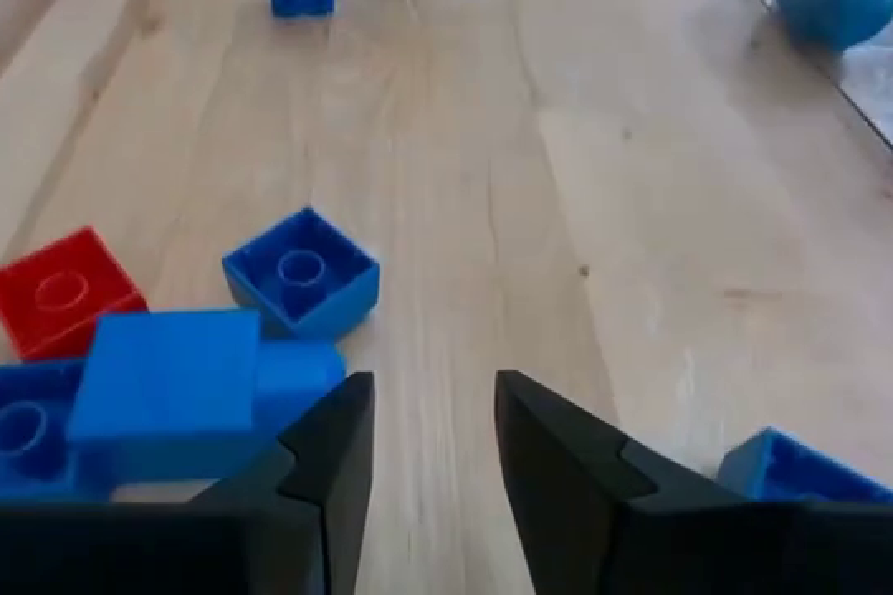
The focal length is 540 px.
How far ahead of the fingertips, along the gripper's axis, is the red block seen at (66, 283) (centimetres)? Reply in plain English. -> The approach-axis offset between the TCP and the red block seen at (66, 283) is 4.1 centimetres.
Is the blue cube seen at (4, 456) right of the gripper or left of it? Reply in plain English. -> Aligning the TCP with the blue cube seen at (4, 456) requires a shift to the left.
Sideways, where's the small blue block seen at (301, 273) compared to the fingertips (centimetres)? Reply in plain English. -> The left/right displacement of the small blue block seen at (301, 273) relative to the tool tip is 3.4 centimetres to the left.
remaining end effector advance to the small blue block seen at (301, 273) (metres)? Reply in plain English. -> The small blue block seen at (301, 273) lies ahead of the gripper tips, along the gripper axis, by 0.051 metres.
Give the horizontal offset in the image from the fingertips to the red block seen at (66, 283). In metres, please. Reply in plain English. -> Seen from the wrist camera, the red block seen at (66, 283) is offset from the fingertips by 0.096 metres to the left.
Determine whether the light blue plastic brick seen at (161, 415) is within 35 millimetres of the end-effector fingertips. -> No
